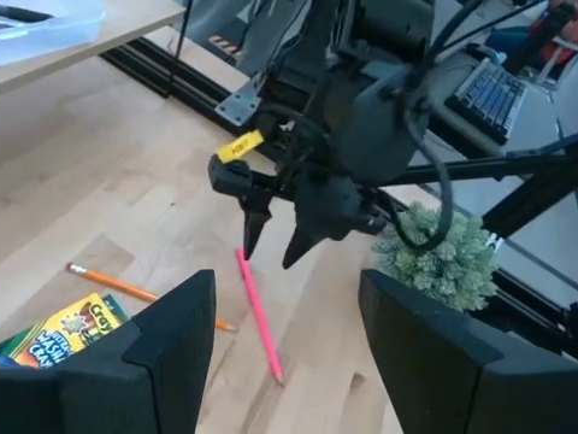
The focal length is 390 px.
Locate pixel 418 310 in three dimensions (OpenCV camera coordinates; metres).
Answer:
(0.026, 0.019, 0.081)

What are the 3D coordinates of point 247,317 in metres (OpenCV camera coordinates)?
(-0.048, 0.114, 0.438)

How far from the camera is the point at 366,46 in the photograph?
317 millimetres

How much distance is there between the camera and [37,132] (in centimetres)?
46.7

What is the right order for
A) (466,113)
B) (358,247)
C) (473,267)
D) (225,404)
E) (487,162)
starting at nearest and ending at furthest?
1. (225,404)
2. (473,267)
3. (487,162)
4. (358,247)
5. (466,113)

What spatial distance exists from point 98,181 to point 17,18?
0.620 ft

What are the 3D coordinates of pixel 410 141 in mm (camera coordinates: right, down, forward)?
(85, -53, 284)

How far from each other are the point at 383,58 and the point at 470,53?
1076mm

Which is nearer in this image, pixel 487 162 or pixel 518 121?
pixel 487 162

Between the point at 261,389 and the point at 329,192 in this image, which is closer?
the point at 329,192

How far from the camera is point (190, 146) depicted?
0.571 metres

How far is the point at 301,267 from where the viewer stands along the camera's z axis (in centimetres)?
52.2

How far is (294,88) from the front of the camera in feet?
1.809

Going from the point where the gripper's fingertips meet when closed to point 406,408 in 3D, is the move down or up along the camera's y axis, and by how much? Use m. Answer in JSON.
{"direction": "down", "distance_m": 0.020}

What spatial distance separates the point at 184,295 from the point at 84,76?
60.5cm

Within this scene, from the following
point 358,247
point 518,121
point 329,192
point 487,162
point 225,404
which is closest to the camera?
point 329,192

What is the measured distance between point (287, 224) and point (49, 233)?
0.301 metres

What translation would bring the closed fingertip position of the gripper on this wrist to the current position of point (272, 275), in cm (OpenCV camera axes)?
(-2.2, 5.4, 38.2)

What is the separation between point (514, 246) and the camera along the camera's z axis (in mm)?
2521

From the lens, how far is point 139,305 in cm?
39.1

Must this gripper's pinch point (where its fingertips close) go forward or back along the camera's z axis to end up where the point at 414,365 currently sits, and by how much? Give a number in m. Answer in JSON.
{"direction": "back", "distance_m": 0.030}

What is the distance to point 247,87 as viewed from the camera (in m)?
0.692

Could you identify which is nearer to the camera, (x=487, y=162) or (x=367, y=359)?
(x=367, y=359)

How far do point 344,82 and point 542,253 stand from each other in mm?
2777

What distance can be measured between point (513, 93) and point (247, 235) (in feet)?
3.277

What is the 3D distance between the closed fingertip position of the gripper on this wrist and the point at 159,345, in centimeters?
5.2

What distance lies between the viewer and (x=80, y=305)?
1.112ft
